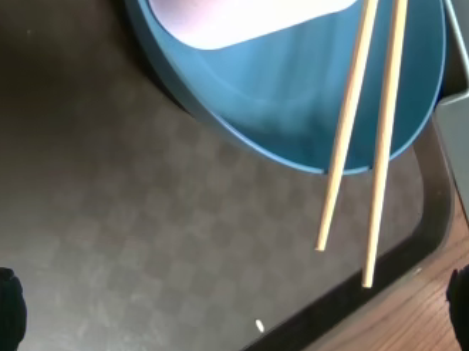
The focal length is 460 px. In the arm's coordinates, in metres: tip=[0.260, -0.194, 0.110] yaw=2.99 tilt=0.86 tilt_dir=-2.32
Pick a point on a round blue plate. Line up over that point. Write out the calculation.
Round blue plate: pixel (260, 87)
Going straight down, the gripper lands at: (76, 260)
Gap right in the picture ≈ 0.090 m
Gap up in the picture ≈ 0.090 m
Picture right, in the arm's axes = (cos(yaw), sin(yaw)) = (cos(2.99), sin(2.99)) = (-0.989, 0.151)
Picture up, in the arm's axes = (-sin(yaw), cos(yaw)) = (-0.151, -0.989)
Move = gap right · picture right + gap up · picture up = 0.090 · (-0.989, 0.151) + 0.090 · (-0.151, -0.989) = (-0.103, -0.075) m
Goal = tip + move = (0.260, -0.194) + (-0.103, -0.075) = (0.157, -0.269) m
Length of the move = √((-0.103)² + (-0.075)²) = 0.127 m
Lined up already (within 0.02 m)? 0.127 ≥ 0.02, so no
